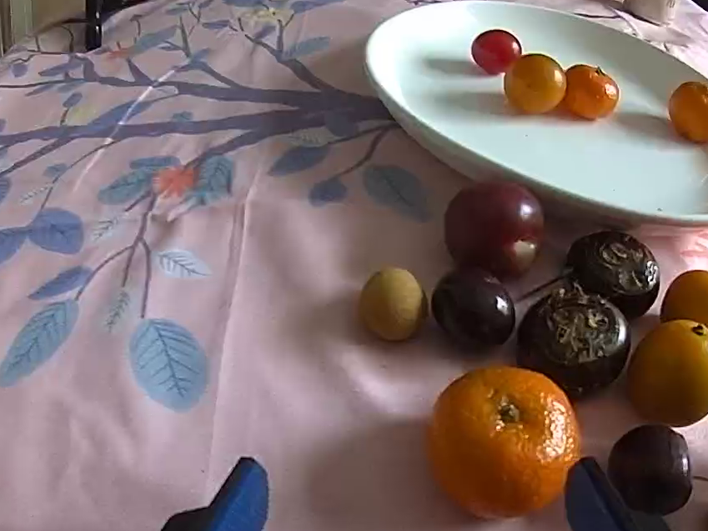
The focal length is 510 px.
Is the horizontal gap from the dark cherry near (472, 307) to the right edge bigger than half the image width?
No

In standard image coordinates, where y grows downward, which of the large orange mandarin near (504, 438) or the dark cherry near (472, 307) has the larger y value?
The large orange mandarin

